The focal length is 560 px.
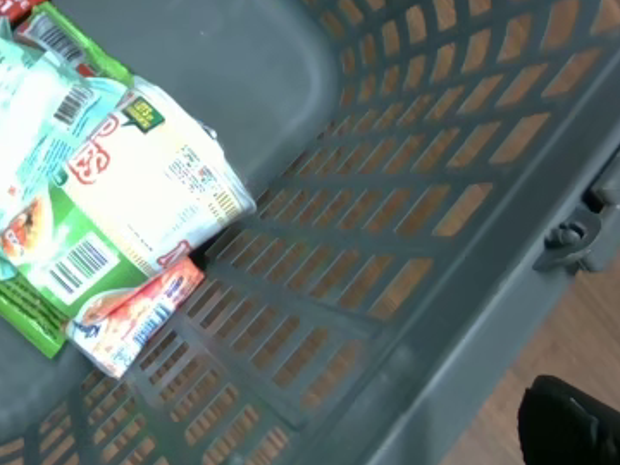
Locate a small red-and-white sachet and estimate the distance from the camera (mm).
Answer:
(133,310), 289 mm

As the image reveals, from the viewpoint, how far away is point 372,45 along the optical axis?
0.365 metres

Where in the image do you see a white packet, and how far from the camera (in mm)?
(167, 173), 255 mm

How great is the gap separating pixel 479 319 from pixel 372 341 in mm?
34

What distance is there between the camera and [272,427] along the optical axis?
177mm

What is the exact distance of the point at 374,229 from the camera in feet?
0.766

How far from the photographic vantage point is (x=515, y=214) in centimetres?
17.4

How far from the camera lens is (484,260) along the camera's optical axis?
168mm

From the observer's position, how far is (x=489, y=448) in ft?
1.651

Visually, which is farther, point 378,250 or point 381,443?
point 378,250

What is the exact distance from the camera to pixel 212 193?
26.6 centimetres

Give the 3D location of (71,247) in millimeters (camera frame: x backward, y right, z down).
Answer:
(-247, -110, 7)

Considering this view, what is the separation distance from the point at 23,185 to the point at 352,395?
22.0 cm

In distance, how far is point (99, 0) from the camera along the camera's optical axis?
33.8 cm

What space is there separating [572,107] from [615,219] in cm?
5.2

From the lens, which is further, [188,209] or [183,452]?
[188,209]

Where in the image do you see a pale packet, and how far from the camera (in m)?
(6,140), 0.279 m

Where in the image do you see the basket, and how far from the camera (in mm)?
(469, 105), 259 mm

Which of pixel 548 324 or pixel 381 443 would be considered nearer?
pixel 381 443

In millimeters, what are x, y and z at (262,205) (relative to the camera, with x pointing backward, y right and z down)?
(-354, -31, -17)

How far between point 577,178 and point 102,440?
221 millimetres
